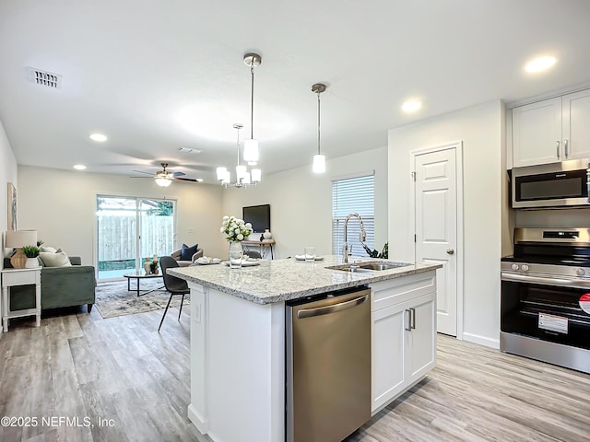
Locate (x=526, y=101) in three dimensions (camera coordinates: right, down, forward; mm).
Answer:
(2302, -1186, 3033)

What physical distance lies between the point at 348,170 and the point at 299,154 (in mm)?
929

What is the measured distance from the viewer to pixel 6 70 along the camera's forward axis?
2408mm

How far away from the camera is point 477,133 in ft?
10.5

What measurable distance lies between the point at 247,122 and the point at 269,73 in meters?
1.26

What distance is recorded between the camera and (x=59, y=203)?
21.4 feet

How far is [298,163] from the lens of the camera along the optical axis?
6.05 meters

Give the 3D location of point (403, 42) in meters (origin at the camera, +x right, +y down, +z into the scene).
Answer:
(0.75, -1.23, 2.11)

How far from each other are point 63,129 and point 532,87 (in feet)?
17.0

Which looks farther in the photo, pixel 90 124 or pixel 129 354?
pixel 90 124

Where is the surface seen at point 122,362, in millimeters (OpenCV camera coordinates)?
(-1582, 1295, 2795)

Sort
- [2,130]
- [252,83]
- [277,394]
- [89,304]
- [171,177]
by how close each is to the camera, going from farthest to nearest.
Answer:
[171,177] > [89,304] > [2,130] > [252,83] > [277,394]

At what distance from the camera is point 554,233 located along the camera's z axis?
9.79 ft

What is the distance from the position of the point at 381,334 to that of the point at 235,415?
38.2 inches

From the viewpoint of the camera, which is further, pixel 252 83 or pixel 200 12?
pixel 252 83

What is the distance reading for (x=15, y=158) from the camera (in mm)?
5402

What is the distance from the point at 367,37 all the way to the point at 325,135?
7.17 ft

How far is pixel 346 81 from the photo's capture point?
2.66 metres

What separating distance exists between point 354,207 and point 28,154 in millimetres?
5634

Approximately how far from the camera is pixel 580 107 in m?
2.76

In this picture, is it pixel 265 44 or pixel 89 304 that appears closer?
pixel 265 44

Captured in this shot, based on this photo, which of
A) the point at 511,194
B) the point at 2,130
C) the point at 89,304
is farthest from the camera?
the point at 89,304

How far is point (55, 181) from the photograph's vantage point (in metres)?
6.48
